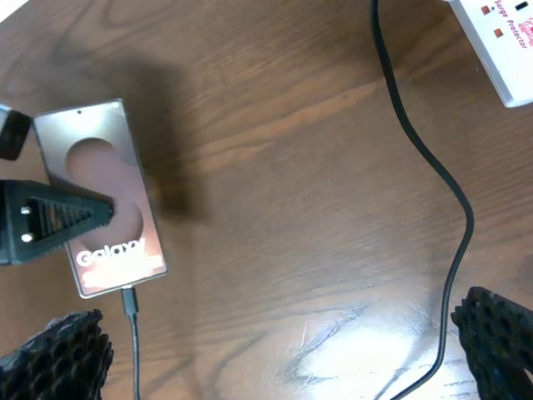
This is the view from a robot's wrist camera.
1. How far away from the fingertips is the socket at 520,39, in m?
~0.317 metres
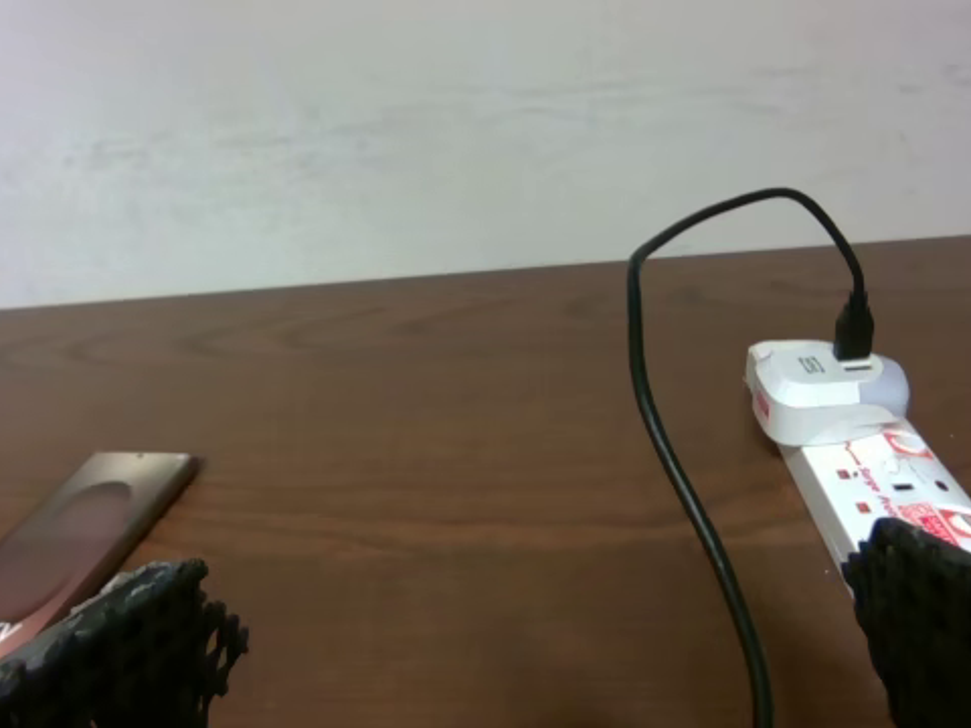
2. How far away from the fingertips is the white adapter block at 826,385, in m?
~0.275 metres
